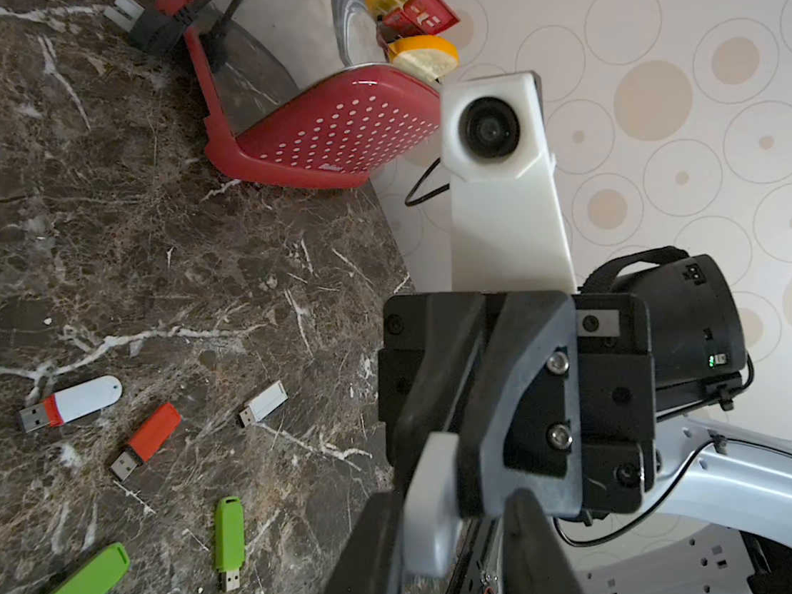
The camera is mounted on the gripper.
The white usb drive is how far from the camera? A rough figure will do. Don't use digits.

Nine centimetres.

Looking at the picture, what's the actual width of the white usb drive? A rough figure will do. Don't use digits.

One centimetre.

